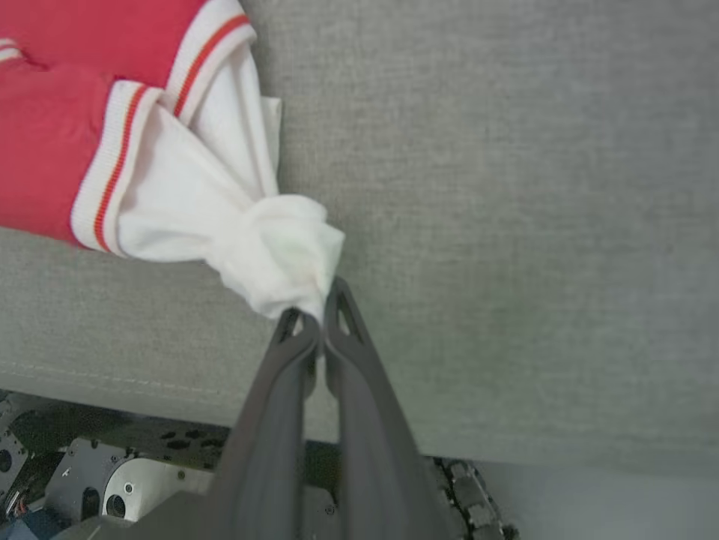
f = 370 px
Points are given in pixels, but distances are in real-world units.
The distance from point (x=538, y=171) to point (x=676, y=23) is 2.1 inches.
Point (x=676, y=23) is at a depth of 4.2 inches.
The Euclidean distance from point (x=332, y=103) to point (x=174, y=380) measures 4.7 inches.
